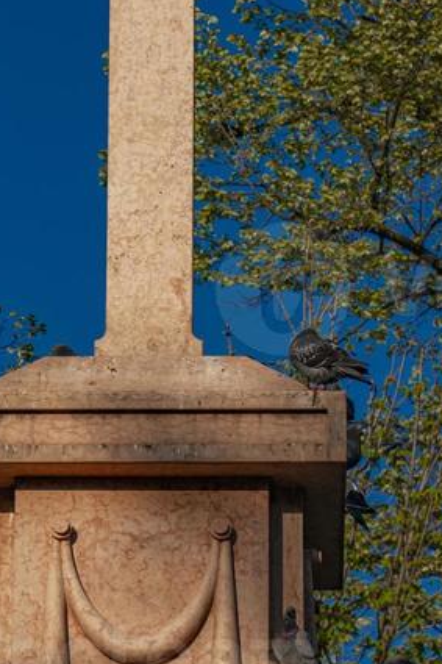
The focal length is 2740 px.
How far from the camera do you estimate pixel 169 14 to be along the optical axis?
10.7m

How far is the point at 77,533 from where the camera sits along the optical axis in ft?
32.2

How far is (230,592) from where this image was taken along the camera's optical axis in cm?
973

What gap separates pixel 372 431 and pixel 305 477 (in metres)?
12.8

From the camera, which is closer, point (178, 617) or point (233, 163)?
point (178, 617)

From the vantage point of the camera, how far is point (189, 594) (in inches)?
384

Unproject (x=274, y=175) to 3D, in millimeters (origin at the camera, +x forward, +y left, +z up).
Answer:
(25169, -487, 1432)

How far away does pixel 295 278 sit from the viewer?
79.0 ft

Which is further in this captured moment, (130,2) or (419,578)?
(419,578)

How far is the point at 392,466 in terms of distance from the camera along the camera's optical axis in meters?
23.1

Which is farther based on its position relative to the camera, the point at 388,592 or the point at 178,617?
the point at 388,592

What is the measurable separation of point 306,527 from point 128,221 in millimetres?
1347

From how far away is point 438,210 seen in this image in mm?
25354

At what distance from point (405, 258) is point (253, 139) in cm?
182

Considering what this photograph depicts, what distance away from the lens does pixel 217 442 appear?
32.0 ft

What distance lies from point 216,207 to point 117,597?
15207 mm

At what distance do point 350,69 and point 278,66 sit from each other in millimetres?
892

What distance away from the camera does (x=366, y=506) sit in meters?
10.5

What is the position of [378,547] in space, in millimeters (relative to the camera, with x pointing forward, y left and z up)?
(22511, -1290, -1763)

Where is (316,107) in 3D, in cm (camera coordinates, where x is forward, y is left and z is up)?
(2549, -88, 209)

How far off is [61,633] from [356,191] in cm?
1580
